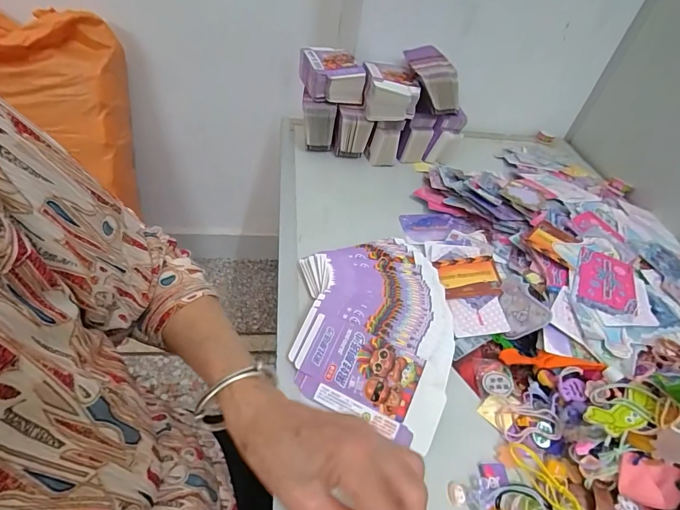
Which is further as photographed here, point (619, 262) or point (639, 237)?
point (639, 237)

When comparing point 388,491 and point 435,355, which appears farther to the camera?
point 435,355

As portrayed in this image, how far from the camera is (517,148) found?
33.60 inches

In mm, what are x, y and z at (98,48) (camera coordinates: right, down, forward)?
(-494, -423, 770)

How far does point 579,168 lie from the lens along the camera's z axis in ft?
2.678

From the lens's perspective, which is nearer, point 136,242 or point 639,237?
point 136,242

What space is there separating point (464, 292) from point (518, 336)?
0.081 meters

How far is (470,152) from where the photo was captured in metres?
0.822

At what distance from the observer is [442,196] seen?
64.5cm

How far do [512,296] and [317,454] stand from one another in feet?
1.145

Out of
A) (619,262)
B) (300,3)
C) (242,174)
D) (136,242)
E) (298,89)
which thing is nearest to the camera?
(136,242)

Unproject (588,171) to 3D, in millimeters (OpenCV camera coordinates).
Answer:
(497, -167, 805)

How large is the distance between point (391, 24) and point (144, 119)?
0.799m

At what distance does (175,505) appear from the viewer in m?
0.317

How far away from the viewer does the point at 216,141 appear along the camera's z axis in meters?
1.237

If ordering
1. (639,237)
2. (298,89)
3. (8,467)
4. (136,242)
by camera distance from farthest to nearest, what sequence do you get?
(298,89), (639,237), (136,242), (8,467)

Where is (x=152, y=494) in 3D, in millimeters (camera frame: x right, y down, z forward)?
(-125, 160, 253)

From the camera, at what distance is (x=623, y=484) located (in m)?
0.346

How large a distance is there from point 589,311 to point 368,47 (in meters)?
0.889

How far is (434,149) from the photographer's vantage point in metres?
0.748

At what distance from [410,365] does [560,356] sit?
16.3 centimetres

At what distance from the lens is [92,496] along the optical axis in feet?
0.676

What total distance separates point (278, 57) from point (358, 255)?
2.815 ft
